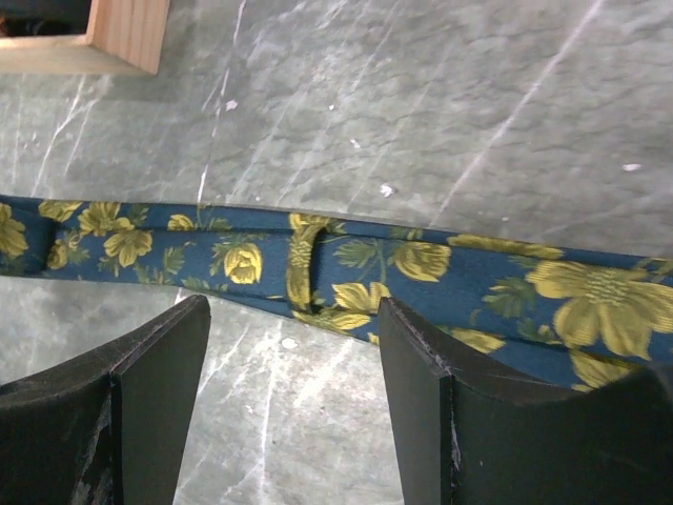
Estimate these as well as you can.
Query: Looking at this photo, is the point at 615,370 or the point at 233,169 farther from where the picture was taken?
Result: the point at 233,169
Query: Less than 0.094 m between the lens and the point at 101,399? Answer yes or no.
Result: yes
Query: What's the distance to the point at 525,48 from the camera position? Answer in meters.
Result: 0.197 m
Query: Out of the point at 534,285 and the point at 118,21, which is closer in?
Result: the point at 534,285
